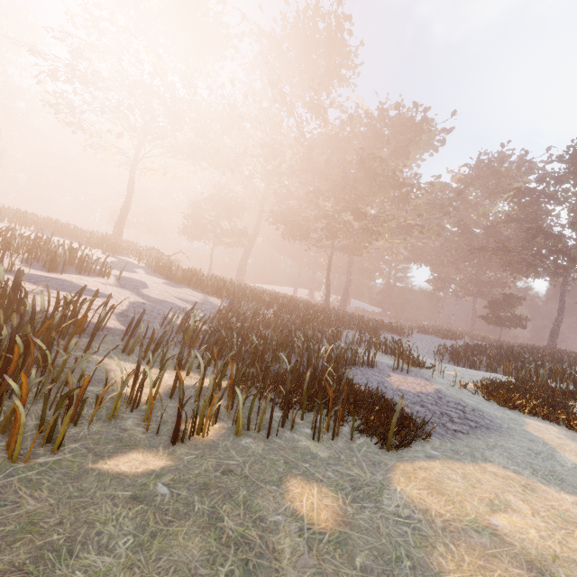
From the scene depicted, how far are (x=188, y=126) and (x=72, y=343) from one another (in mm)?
30892

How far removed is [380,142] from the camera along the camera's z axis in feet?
137

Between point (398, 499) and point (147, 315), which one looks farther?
point (147, 315)

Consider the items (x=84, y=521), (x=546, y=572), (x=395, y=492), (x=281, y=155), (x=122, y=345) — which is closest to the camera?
(x=84, y=521)

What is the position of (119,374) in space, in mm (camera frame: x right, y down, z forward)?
(-3628, 1848, 6191)

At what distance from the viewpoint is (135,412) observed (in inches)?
204

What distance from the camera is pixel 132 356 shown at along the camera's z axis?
714cm

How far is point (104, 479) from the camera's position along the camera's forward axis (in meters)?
3.57

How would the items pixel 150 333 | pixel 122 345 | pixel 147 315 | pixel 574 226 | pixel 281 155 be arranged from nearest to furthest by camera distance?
pixel 122 345 < pixel 150 333 < pixel 147 315 < pixel 574 226 < pixel 281 155

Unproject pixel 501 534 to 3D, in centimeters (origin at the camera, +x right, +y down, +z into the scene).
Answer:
(276, 319, 374)

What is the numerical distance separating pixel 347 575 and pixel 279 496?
3.98ft

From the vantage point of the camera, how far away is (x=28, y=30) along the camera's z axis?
58438 mm

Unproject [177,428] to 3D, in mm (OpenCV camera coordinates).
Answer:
(-1747, 2200, 4527)

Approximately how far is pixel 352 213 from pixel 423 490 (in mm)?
32240

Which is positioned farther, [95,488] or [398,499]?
[398,499]

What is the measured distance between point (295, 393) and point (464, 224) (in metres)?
52.1

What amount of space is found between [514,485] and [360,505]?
312 centimetres

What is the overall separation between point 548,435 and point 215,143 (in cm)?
3394

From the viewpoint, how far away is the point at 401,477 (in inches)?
185

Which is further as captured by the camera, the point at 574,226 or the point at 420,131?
the point at 420,131

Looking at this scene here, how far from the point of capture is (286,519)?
3.46m

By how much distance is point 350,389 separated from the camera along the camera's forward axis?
327 inches

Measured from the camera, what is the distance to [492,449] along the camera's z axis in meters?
6.25
